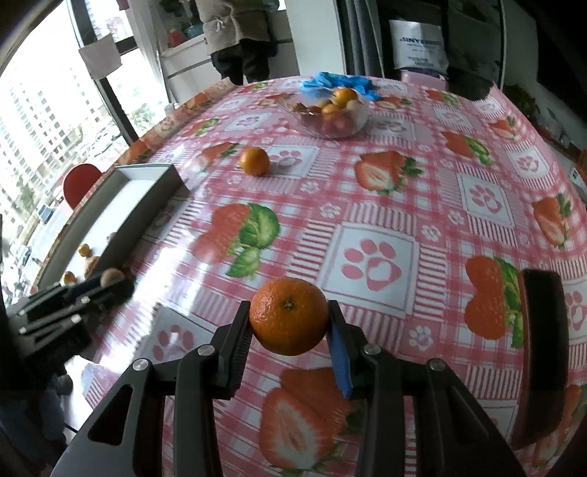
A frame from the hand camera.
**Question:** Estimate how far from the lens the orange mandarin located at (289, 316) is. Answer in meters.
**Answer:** 0.096 m

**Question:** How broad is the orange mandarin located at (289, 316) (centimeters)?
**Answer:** 3.7 cm

